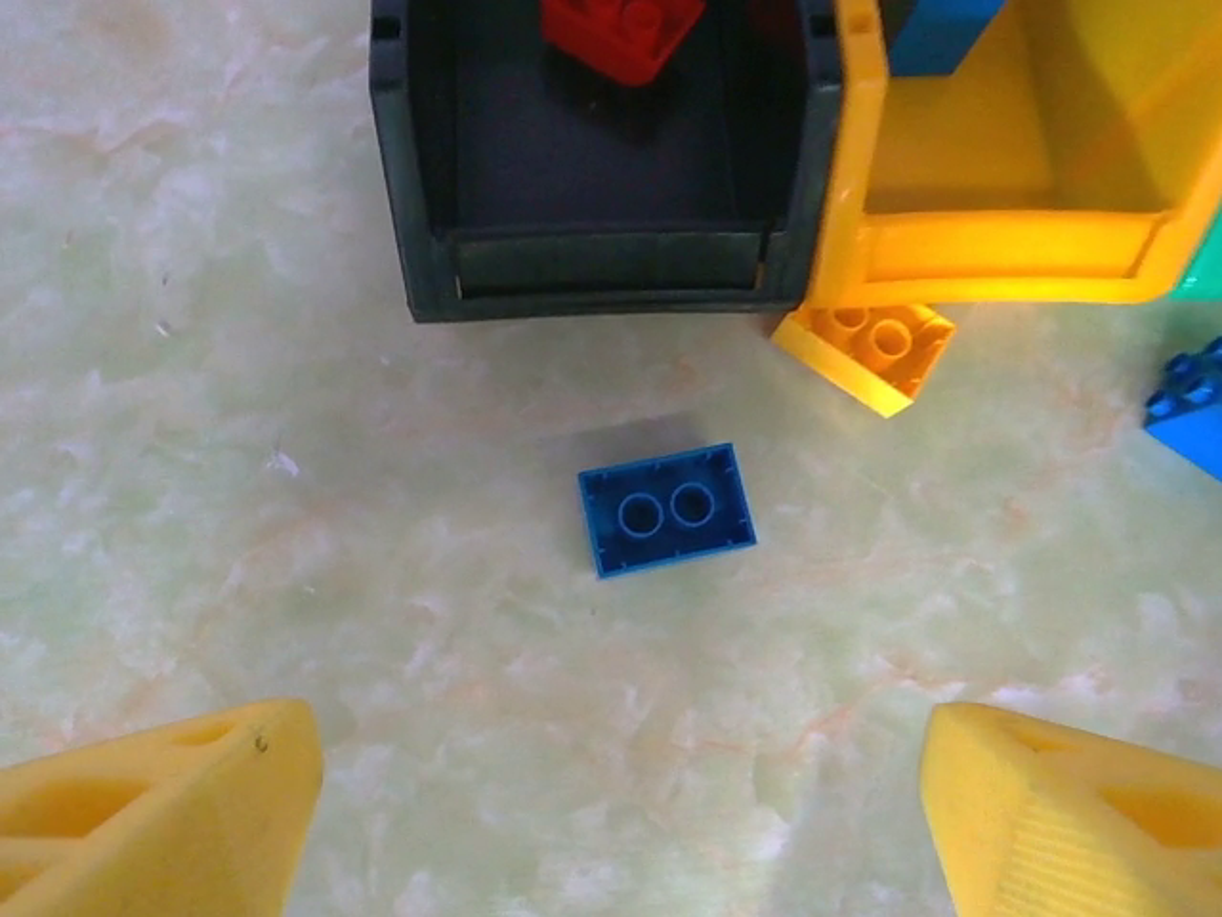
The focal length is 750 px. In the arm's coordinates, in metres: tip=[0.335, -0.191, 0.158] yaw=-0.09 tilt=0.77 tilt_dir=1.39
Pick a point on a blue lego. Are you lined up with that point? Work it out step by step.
Blue lego: at (663, 511)
Spot straight below the gripper: (580, 668)
Error right in the picture ≈ 0.023 m
Error up in the picture ≈ 0.046 m
Picture right, in the arm's axes = (cos(yaw), sin(yaw)) = (cos(-0.09), sin(-0.09)) = (0.996, -0.090)
Picture up, in the arm's axes = (-sin(yaw), cos(yaw)) = (0.090, 0.996)
Move = error right × picture right + error up × picture up = 0.023 × (0.996, -0.090) + 0.046 × (0.090, 0.996) = (0.027, 0.044) m
New position = tip + move = (0.335, -0.191) + (0.027, 0.044) = (0.362, -0.147) m
Distance to move = √(0.027² + 0.044²) = 0.052 m
Lined up (within 0.02 m)? 0.052 ≥ 0.02, so no
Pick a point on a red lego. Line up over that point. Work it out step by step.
Red lego: at (625, 39)
Spot straight below the gripper: (580, 668)
Error right in the picture ≈ 0.008 m
Error up in the picture ≈ 0.207 m
Picture right, in the arm's axes = (cos(yaw), sin(yaw)) = (cos(-0.09), sin(-0.09)) = (0.996, -0.090)
Picture up, in the arm's axes = (-sin(yaw), cos(yaw)) = (0.090, 0.996)
Move = error right × picture right + error up × picture up = 0.008 × (0.996, -0.090) + 0.207 × (0.090, 0.996) = (0.027, 0.205) m
New position = tip + move = (0.335, -0.191) + (0.027, 0.205) = (0.362, 0.014) m
Distance to move = √(0.027² + 0.205²) = 0.207 m
Lined up before the move (within 0.02 m)? 0.207 ≥ 0.02, so no
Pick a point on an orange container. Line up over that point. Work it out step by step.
Orange container: at (1051, 172)
Spot straight below the gripper: (580, 668)
Error right in the picture ≈ 0.170 m
Error up in the picture ≈ 0.180 m
Picture right, in the arm's axes = (cos(yaw), sin(yaw)) = (cos(-0.09), sin(-0.09)) = (0.996, -0.090)
Picture up, in the arm's axes = (-sin(yaw), cos(yaw)) = (0.090, 0.996)
Move = error right × picture right + error up × picture up = 0.170 × (0.996, -0.090) + 0.180 × (0.090, 0.996) = (0.186, 0.164) m
New position = tip + move = (0.335, -0.191) + (0.186, 0.164) = (0.521, -0.027) m
Distance to move = √(0.186² + 0.164²) = 0.248 m
Lined up before the move (within 0.02 m)? 0.248 ≥ 0.02, so no
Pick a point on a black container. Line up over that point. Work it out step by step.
Black container: at (558, 191)
Spot straight below the gripper: (580, 668)
Error right in the picture ≈ -0.012 m
Error up in the picture ≈ 0.161 m
Picture right, in the arm's axes = (cos(yaw), sin(yaw)) = (cos(-0.09), sin(-0.09)) = (0.996, -0.090)
Picture up, in the arm's axes = (-sin(yaw), cos(yaw)) = (0.090, 0.996)
Move = error right × picture right + error up × picture up = -0.012 × (0.996, -0.090) + 0.161 × (0.090, 0.996) = (0.003, 0.161) m
New position = tip + move = (0.335, -0.191) + (0.003, 0.161) = (0.338, -0.030) m
Distance to move = √(0.003² + 0.161²) = 0.161 m
Lined up before the move (within 0.02 m)? 0.161 ≥ 0.02, so no
